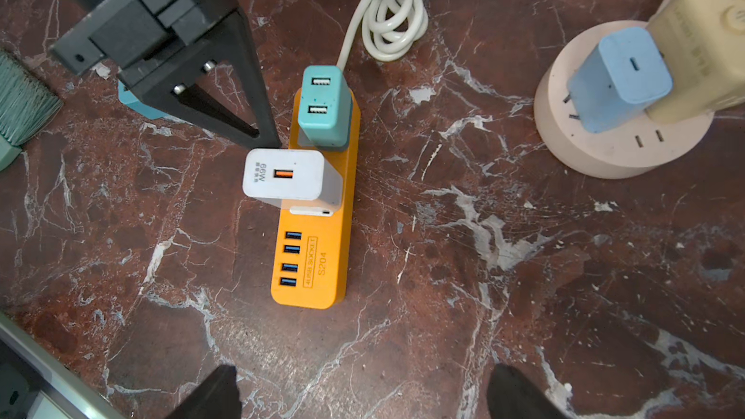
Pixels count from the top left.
<question>Estimate the sideways and vertical offset of the white charger plug at column 289, row 178 from the gripper's line of sight.
[a] right: 4.6 centimetres, up: 1.1 centimetres
[b] left: 4.6 centimetres, up: 1.1 centimetres</question>
<answer>b</answer>
<question>What direction, left or right, puts the gripper in line with the teal plug at column 324, row 111?
[a] left
[b] right</question>
<answer>a</answer>
<question>How far above or below the gripper's pointing line is the teal plug at column 324, row 111 in the wrist camera image?
[a] down: 4.2 centimetres
[b] up: 4.2 centimetres</question>
<answer>b</answer>
<question>Along the approach axis only, how far from the fingertips to the teal plug at column 324, row 111?
[a] 14.0 centimetres
[b] 23.0 centimetres</question>
<answer>a</answer>
<question>how far ahead of the gripper tips is the white charger plug at column 289, row 178 along its axis
[a] 11.3 centimetres
[b] 5.7 centimetres
[c] 2.8 centimetres
[d] 22.7 centimetres</question>
<answer>a</answer>
